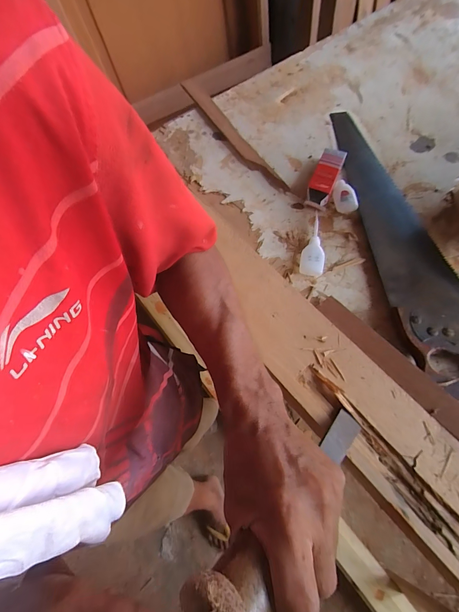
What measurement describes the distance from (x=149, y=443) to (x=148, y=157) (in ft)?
1.067

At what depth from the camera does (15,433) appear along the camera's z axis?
16.2 centimetres

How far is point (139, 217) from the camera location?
0.197m

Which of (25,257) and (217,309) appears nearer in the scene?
(25,257)

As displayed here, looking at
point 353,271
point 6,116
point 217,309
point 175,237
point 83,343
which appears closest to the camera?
point 6,116

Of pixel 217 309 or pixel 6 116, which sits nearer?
pixel 6 116

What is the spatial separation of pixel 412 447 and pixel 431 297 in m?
0.209

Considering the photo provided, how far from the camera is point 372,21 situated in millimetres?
725

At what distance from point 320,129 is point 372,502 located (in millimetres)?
1170

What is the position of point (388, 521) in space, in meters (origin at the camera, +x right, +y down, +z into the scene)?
(0.537, 0.726, 0.985)

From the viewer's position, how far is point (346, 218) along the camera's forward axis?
0.492 m

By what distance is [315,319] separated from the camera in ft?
1.228

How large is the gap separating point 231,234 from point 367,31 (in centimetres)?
72.1

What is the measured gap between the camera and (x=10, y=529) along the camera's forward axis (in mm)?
137

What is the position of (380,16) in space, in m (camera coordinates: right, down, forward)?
(0.375, -0.718, 0.727)

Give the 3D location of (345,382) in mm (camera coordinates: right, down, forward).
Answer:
(135, 89, 342)

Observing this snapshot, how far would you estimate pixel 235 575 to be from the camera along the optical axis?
0.556ft

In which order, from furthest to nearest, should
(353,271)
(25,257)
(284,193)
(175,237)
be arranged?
(284,193) → (353,271) → (175,237) → (25,257)

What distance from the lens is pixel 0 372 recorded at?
0.144 m

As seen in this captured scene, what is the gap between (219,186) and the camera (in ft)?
1.737

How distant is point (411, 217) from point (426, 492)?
393 millimetres

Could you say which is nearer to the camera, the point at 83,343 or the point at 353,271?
the point at 83,343

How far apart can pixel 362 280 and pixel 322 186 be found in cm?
17.4
